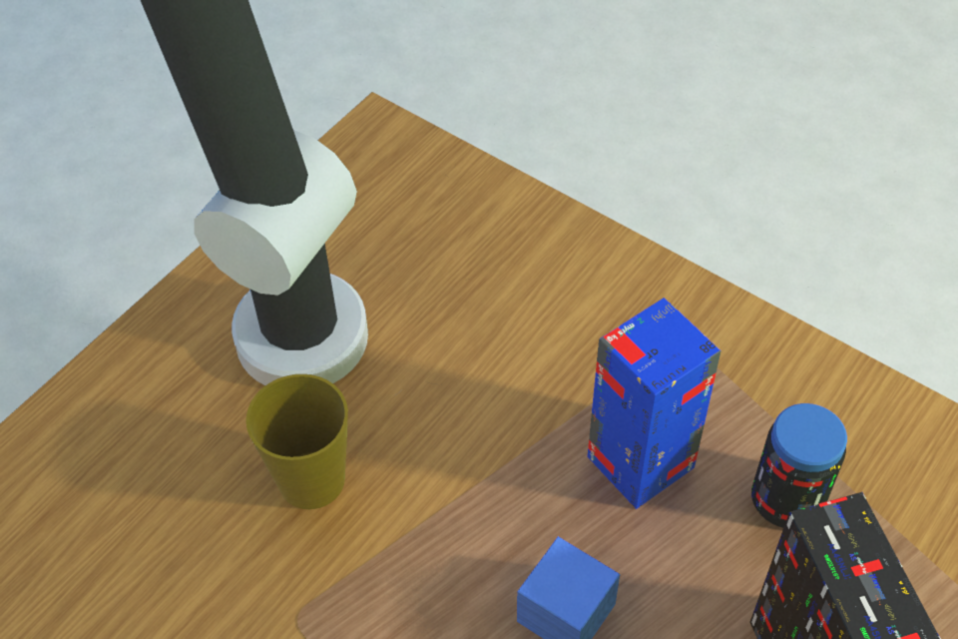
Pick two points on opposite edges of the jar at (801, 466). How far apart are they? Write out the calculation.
Actual size ≈ 6.6 cm
Edge pixels: (762, 453), (836, 478)
Size in the image = sqrt((836 - 762)^2 + (478 - 453)^2) = 78 px
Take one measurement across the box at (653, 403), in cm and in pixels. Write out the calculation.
Actual size ≈ 10.2 cm
Edge pixels: (594, 390), (705, 415)
Size in the image = sqrt((705 - 594)^2 + (415 - 390)^2) = 114 px
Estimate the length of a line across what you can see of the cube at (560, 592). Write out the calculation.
Actual size ≈ 7.8 cm
Edge pixels: (531, 573), (604, 620)
Size in the image = sqrt((604 - 531)^2 + (620 - 573)^2) = 87 px
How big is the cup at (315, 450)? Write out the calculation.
Actual size ≈ 12.4 cm
Edge pixels: (276, 380), (339, 494)
Size in the image = sqrt((339 - 276)^2 + (494 - 380)^2) = 130 px
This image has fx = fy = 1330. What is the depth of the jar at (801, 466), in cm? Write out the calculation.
Depth = focal length * actual size / size in the image = 1330 * 6.6 / 78 = 112.5 cm
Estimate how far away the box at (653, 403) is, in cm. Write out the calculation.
Depth = focal length * actual size / size in the image = 1330 * 10.2 / 114 = 119.0 cm
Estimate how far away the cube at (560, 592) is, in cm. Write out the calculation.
Depth = focal length * actual size / size in the image = 1330 * 7.8 / 87 = 119.2 cm
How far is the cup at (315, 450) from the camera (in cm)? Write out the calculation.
Depth = focal length * actual size / size in the image = 1330 * 12.4 / 130 = 126.9 cm
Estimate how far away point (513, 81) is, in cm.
254.5
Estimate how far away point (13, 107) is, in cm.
252.3
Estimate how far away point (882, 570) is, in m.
0.98
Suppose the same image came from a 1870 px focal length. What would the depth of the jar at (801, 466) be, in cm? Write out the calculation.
Depth = focal length * actual size / size in the image = 1870 * 6.6 / 78 = 158.2 cm
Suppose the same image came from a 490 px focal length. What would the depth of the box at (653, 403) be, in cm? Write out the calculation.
Depth = focal length * actual size / size in the image = 490 * 10.2 / 114 = 43.8 cm
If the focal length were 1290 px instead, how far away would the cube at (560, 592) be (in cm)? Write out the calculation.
Depth = focal length * actual size / size in the image = 1290 * 7.8 / 87 = 115.7 cm
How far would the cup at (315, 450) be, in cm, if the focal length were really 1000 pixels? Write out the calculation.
Depth = focal length * actual size / size in the image = 1000 * 12.4 / 130 = 95.4 cm
